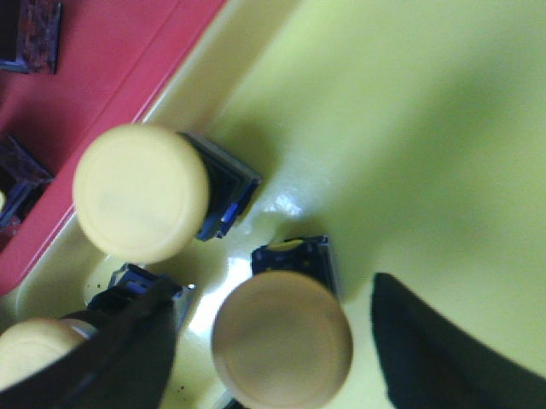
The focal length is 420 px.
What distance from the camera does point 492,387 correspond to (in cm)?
6.4

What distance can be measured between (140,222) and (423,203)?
117 millimetres

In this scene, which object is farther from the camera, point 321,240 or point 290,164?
point 290,164

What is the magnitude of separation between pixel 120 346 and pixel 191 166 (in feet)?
0.16

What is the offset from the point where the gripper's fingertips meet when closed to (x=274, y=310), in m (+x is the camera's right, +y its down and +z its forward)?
(-0.002, -0.001, -0.005)

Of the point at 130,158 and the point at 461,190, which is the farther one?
the point at 461,190

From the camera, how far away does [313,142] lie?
181 millimetres

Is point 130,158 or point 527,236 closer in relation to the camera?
point 130,158

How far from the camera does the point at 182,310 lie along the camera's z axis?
0.19m

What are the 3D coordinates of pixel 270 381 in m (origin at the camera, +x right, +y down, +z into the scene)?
(0.000, 0.049, 0.112)

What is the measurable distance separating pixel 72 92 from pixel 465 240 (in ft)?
0.60

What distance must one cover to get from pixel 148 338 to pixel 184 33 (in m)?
0.11

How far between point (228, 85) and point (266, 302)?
105 mm

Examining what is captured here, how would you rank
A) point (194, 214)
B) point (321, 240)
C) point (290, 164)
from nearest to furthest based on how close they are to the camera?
1. point (194, 214)
2. point (321, 240)
3. point (290, 164)

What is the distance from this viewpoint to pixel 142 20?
0.615 ft

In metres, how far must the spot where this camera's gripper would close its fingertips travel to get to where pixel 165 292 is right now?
0.03

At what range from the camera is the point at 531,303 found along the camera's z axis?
0.17m

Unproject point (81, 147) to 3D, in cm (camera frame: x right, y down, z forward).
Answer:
(-7.3, -1.8, 16.4)

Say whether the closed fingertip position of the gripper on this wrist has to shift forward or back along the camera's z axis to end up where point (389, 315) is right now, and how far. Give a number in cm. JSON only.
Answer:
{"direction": "back", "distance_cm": 1.8}

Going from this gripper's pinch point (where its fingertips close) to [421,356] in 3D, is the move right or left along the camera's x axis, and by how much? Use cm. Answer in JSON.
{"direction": "right", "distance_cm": 2.6}

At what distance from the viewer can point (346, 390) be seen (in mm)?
185

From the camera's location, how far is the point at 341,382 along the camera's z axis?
11.0cm

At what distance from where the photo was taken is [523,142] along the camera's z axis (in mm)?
168

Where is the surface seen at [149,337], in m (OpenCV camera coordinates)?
(-0.026, 0.031, 0.090)

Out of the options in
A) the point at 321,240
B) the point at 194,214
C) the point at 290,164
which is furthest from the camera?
the point at 290,164

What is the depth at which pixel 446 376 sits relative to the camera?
0.231 feet
